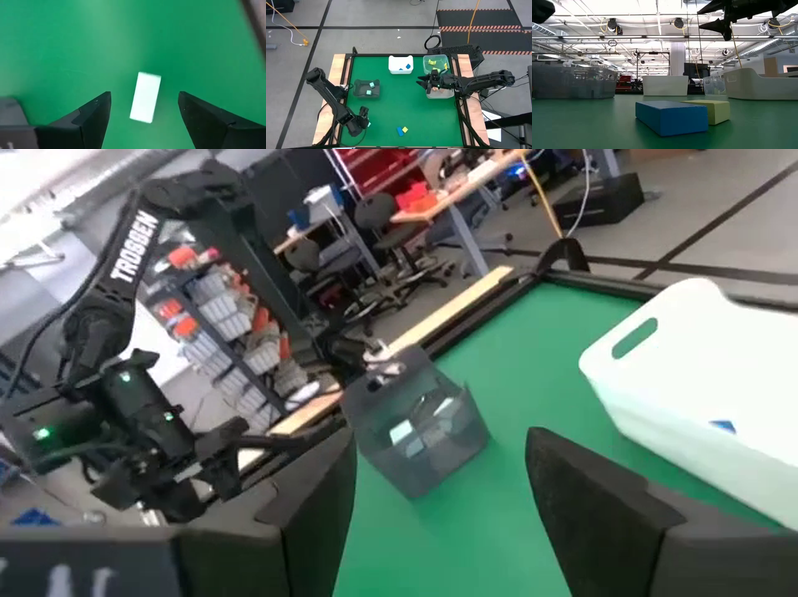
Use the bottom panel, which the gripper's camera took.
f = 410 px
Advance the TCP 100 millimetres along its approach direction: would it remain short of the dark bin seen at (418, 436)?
yes
